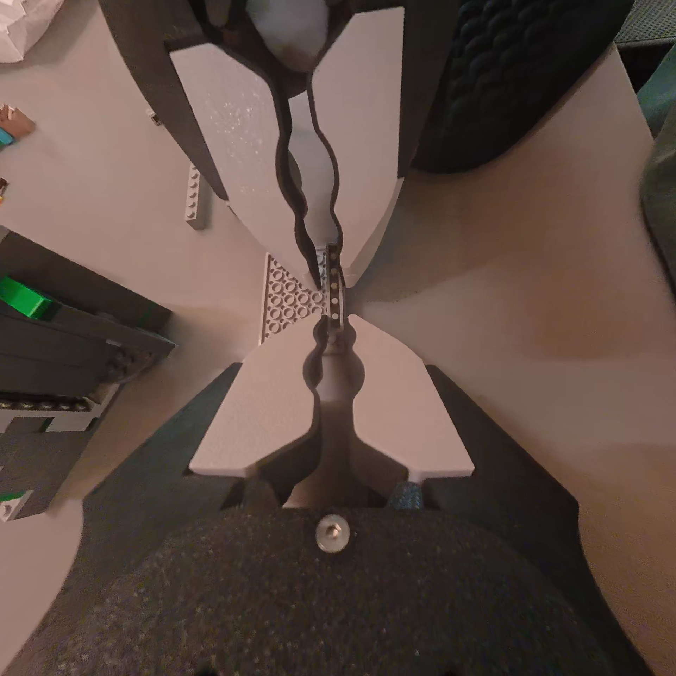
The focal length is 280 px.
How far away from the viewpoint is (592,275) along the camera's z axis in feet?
0.46

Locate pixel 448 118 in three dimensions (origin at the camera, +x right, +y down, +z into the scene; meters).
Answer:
(0.062, -0.122, 0.158)

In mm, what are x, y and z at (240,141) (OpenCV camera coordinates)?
(-32, -65, 94)

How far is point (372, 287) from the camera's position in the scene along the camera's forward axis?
159 mm

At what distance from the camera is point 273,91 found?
0.09 m

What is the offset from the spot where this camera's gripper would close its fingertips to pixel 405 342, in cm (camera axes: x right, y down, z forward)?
(3.6, 1.1, 0.3)

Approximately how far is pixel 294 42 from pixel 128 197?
0.619 feet

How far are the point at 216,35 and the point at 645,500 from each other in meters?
0.22

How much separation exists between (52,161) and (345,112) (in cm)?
30.5

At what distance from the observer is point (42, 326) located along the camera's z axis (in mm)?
127

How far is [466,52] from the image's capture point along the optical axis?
167 mm

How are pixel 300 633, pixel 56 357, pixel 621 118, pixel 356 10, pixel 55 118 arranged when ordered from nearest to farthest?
pixel 300 633
pixel 356 10
pixel 56 357
pixel 621 118
pixel 55 118

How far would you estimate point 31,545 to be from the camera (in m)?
0.15

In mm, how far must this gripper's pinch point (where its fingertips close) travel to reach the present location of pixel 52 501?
186

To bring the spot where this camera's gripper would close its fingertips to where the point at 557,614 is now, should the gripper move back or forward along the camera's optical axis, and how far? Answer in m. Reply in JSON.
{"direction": "back", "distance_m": 0.103}

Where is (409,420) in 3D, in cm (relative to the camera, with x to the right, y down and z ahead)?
(1.9, 2.2, 7.5)

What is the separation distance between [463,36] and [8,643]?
0.41 meters

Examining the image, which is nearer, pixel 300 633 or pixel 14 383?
pixel 300 633

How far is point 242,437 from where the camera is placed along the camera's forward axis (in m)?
0.07

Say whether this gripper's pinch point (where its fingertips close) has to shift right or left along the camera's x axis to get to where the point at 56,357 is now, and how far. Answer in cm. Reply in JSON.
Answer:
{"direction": "left", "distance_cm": 13.5}

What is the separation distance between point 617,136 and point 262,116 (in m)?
0.20

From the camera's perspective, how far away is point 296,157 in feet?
0.64

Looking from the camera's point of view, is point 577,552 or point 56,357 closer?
point 577,552

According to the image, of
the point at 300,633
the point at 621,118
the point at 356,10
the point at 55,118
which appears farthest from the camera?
the point at 55,118

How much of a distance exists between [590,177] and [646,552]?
0.17 m

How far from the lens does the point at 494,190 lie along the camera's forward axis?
162mm
